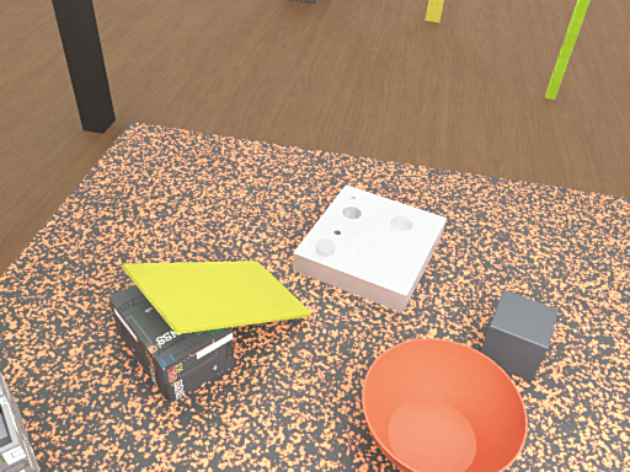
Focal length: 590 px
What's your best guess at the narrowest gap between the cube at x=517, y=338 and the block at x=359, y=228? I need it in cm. around 8.0 centimetres
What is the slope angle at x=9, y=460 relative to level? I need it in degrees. around 90°
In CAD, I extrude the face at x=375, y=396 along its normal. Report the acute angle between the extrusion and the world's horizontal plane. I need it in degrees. around 28°
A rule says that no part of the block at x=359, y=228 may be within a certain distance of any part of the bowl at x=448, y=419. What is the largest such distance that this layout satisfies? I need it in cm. around 7.8 centimetres
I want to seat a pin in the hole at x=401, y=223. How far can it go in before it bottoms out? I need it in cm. around 0.7 centimetres
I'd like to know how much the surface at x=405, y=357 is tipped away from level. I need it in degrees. around 68°
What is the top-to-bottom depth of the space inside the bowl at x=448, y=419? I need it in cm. around 4.8 centimetres
